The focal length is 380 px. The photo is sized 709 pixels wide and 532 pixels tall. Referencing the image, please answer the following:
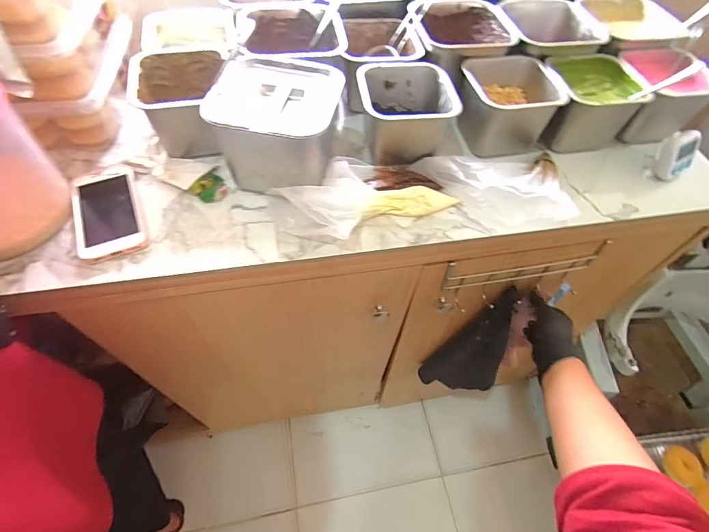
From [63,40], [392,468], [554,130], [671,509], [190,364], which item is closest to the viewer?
[671,509]

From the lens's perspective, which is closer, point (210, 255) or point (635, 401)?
point (210, 255)

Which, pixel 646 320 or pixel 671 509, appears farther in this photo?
pixel 646 320

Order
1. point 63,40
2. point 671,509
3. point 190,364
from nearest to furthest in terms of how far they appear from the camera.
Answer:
point 671,509 < point 63,40 < point 190,364

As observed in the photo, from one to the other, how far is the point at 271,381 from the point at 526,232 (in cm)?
54.4

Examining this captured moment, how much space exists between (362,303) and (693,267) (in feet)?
3.061

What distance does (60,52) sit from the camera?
0.416 meters

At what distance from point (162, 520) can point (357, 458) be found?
1.570ft

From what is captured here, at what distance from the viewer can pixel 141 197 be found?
18.35 inches

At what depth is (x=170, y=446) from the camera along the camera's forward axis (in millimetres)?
999

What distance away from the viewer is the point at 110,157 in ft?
1.660

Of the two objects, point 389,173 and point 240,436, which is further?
point 240,436

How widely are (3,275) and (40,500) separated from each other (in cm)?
22.8

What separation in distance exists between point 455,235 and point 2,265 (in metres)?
0.508

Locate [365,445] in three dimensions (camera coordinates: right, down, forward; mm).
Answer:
(31, 498, 1054)

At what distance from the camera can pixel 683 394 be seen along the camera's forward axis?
40.10 inches

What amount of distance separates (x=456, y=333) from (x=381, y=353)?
16.2 cm

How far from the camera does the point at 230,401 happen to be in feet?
2.632

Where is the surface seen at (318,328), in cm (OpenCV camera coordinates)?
(-5.7, 9.9, 60.3)

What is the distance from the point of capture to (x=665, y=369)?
1.056 meters

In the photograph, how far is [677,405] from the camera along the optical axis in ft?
3.344

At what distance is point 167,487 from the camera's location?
0.958 m

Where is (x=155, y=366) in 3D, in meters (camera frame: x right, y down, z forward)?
(-0.335, 0.168, 0.639)
